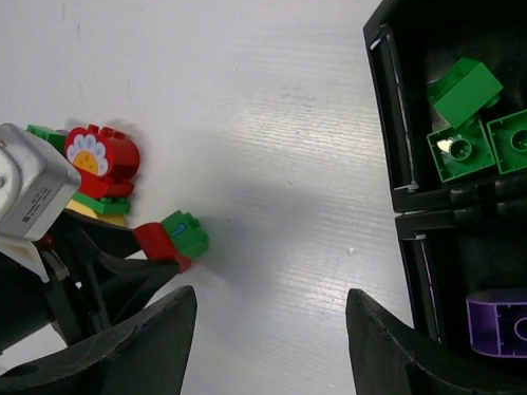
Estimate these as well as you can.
Q1. With pixel columns counted from the left edge, is the centre column minus the small green brick located at <525, 142>'s column negative or positive?
A1. negative

Q2. Suppose the picture is rotated 270 degrees clockwise. Is the small green brick located at <525, 142> then in the bottom or top half?
A2. top

